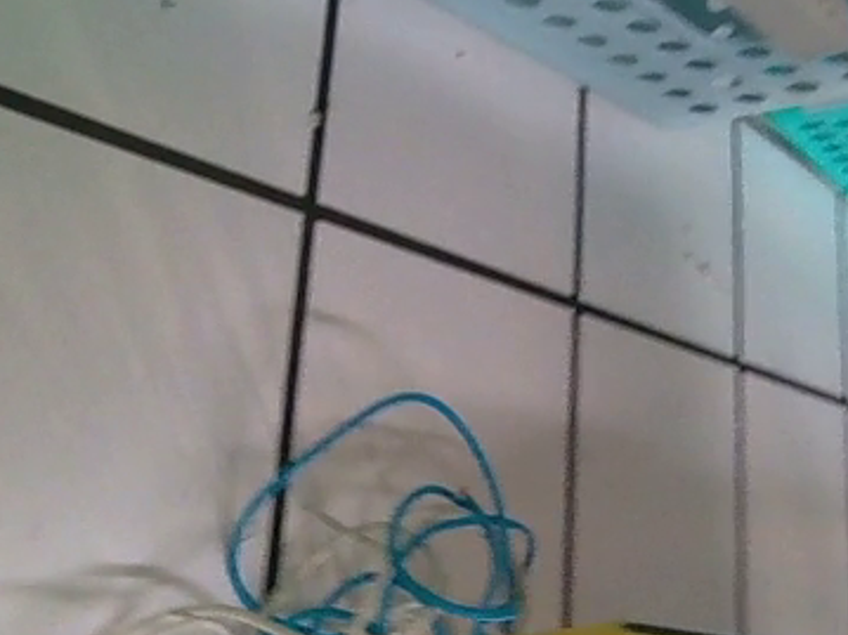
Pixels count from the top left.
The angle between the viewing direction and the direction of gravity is 46°.
